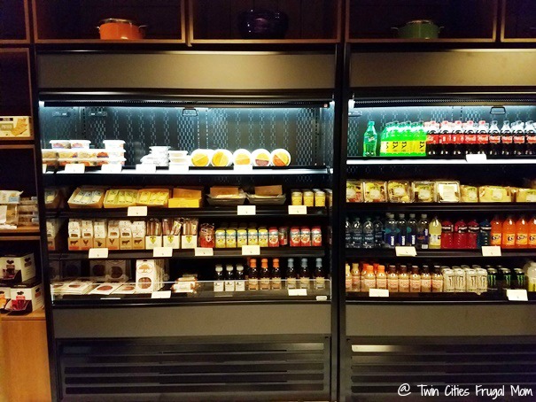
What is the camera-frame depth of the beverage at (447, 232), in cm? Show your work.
Edge pixels: (447, 219), (447, 249)
Real size across the line of sight ≈ 19.9 cm
Size in pixels = 249 - 219 = 30 px
Focal length ≈ 400 px
Depth = focal length × real size / size in pixels = 400 × 19.9 / 30 = 265.3 cm
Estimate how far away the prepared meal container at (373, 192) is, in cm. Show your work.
Edge pixels: (362, 191), (386, 191)
Real size across the line of sight ≈ 15.7 cm
Size in pixels = 386 - 362 = 24 px
Depth = focal length × real size / size in pixels = 400 × 15.7 / 24 = 261.7 cm
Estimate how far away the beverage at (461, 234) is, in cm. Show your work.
Edge pixels: (461, 219), (460, 248)
Real size across the line of sight ≈ 20.3 cm
Size in pixels = √((461 - 460)² + (248 - 219)²) = 29 px
Depth = focal length × real size / size in pixels = 400 × 20.3 / 29 = 280.0 cm
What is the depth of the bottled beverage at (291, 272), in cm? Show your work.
Edge pixels: (291, 258), (291, 289)
Real size across the line of sight ≈ 21.3 cm
Size in pixels = 289 - 258 = 31 px
Depth = focal length × real size / size in pixels = 400 × 21.3 / 31 = 274.8 cm
